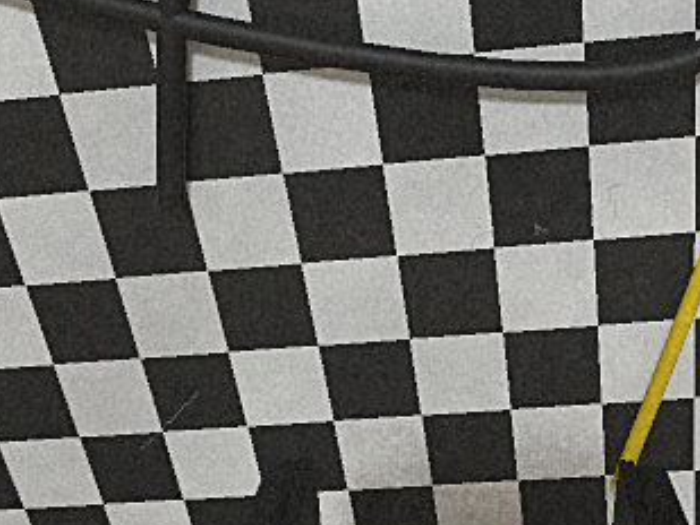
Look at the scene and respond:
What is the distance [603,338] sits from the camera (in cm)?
15.5

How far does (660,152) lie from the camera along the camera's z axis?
135 millimetres

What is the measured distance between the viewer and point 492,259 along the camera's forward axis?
0.15m

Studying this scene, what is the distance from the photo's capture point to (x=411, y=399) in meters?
0.17

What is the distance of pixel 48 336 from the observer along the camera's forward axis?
0.17 metres

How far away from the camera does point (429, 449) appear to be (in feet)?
0.57

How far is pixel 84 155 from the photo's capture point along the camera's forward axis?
0.15 meters

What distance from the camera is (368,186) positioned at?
0.15 m
